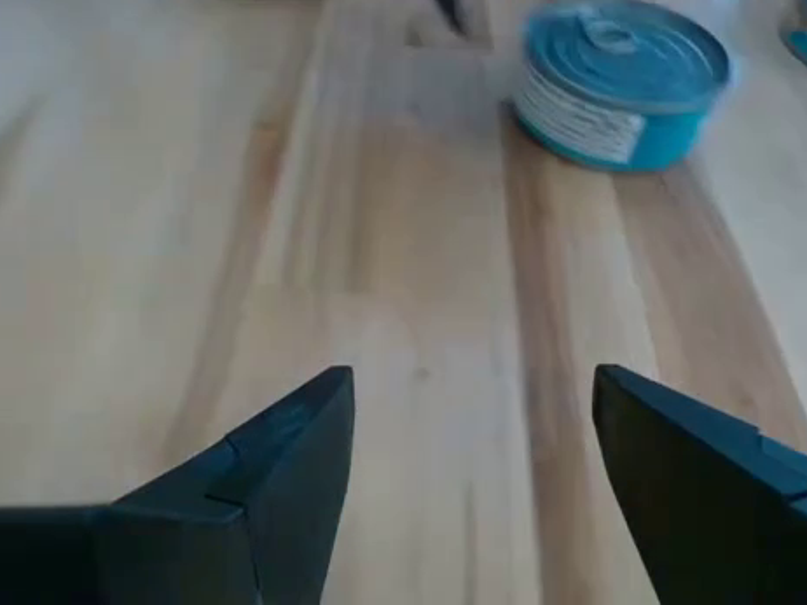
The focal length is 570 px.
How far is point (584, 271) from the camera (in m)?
0.200
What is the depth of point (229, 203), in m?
0.207
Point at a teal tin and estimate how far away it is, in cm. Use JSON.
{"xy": [622, 81], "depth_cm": 21.6}
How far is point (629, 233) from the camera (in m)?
0.213
